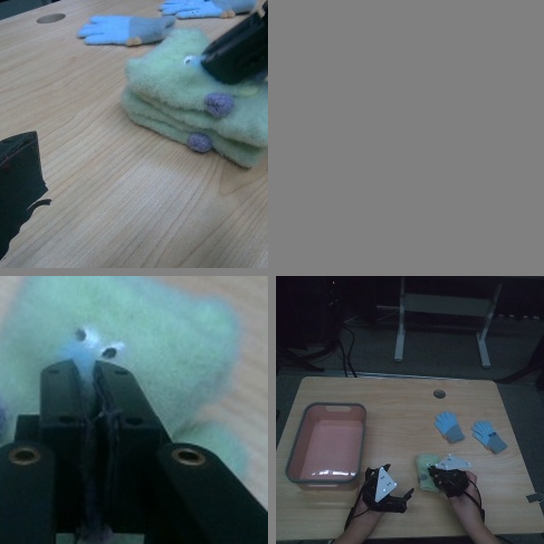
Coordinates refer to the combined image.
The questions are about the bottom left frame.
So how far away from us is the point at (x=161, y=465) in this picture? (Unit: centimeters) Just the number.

7.1

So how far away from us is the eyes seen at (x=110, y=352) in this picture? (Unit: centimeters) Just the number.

9.1

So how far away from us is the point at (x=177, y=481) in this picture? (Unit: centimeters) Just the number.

6.7

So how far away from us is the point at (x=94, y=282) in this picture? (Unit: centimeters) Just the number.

9.6

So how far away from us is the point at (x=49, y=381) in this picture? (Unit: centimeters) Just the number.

8.4

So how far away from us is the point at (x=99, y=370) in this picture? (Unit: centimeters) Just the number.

8.8

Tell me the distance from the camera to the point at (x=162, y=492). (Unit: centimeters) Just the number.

7.0

